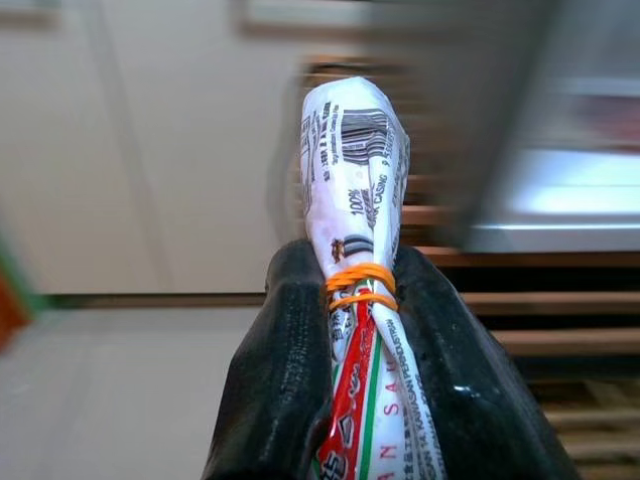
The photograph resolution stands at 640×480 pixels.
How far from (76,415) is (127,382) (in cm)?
10.5

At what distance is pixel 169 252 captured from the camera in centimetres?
81.5

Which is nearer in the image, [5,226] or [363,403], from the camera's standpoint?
[363,403]

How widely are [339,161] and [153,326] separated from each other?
970mm

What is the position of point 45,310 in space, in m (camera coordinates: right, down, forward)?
(-0.635, 0.163, 0.934)

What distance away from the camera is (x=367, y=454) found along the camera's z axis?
6.0 centimetres

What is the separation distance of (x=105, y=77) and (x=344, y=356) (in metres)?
0.674

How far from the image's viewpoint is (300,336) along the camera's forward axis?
0.061m

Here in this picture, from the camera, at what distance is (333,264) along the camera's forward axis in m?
0.079

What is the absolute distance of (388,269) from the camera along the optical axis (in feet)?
0.257

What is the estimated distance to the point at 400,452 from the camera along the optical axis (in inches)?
2.35

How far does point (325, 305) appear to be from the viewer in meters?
0.069

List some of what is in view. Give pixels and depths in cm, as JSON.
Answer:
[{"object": "white printed packet", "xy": [355, 179], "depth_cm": 9.0}]

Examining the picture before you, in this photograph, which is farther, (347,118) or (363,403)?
(347,118)

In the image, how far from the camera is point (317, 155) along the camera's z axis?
9.8 cm

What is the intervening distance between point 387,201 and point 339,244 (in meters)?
0.016

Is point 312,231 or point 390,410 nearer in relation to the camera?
point 390,410

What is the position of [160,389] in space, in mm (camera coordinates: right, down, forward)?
(-331, 311, 842)
